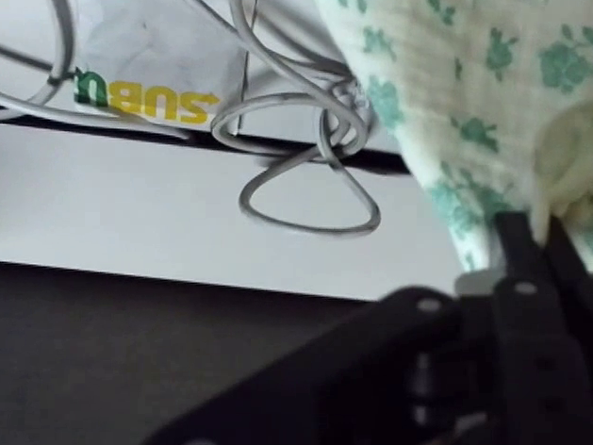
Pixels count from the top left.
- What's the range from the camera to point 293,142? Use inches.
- about 22.6 inches
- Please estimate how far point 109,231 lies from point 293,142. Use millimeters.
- about 199 millimeters
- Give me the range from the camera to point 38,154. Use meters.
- about 0.609 meters
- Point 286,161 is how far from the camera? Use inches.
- about 22.6 inches
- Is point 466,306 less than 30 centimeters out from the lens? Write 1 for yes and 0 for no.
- 1
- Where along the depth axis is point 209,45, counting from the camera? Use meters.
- about 0.508 meters
